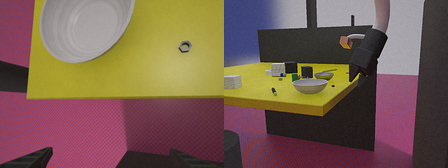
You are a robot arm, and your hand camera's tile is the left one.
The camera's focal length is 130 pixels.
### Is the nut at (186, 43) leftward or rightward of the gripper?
Right, judging by the image.

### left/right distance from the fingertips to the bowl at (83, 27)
Roughly 0.036 m left for the bowl at (83, 27).

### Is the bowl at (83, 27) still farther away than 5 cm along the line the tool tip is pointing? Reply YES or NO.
YES

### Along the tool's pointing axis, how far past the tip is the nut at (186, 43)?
About 0.033 m.

